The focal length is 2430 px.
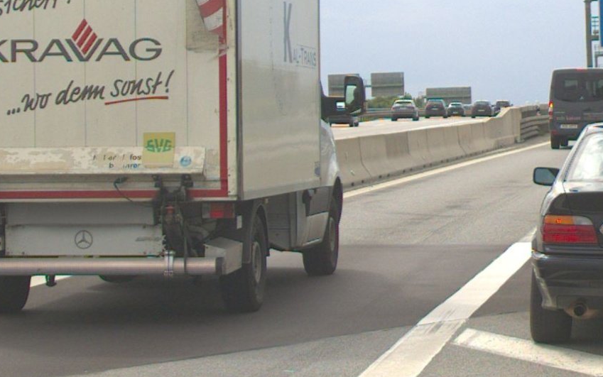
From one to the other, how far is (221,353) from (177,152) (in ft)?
4.11

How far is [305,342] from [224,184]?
1.08 meters

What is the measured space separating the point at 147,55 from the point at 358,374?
287 cm

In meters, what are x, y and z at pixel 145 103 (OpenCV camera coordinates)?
(-0.97, -0.52, 15.10)

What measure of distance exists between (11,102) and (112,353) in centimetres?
174

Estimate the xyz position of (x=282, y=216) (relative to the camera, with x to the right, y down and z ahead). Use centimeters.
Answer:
(-14, 22, 1850)

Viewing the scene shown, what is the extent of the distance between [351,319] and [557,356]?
257 centimetres

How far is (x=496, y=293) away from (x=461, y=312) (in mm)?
1350

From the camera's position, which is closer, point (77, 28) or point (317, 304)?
point (77, 28)

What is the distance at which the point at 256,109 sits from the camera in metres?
15.6

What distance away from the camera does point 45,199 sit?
15089 millimetres

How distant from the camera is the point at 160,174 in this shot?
14.8 metres

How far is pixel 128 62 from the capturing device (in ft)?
49.6

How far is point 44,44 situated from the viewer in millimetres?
15072

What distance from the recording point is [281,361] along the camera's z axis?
13966 mm

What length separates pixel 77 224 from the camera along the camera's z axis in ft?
49.9

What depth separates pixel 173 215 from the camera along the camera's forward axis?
15677 mm

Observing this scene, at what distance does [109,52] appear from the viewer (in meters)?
15.0

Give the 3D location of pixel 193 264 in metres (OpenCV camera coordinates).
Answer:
(-0.68, 0.47, 15.39)
